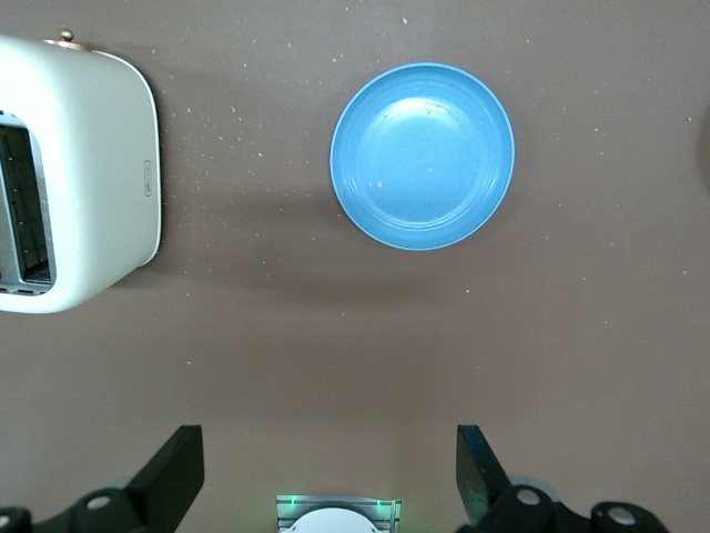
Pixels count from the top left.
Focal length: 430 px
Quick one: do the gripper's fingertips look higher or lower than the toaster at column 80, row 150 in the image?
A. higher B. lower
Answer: B. lower
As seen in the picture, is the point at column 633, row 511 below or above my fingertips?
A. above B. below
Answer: B. below
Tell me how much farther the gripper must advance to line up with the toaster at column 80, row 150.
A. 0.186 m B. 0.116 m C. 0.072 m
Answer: A. 0.186 m
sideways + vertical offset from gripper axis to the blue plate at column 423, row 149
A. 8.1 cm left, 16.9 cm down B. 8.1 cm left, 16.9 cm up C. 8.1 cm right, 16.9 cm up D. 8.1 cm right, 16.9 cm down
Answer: C. 8.1 cm right, 16.9 cm up
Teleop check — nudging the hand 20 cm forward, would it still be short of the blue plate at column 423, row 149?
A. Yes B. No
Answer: A. Yes
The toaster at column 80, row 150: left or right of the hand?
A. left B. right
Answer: A. left
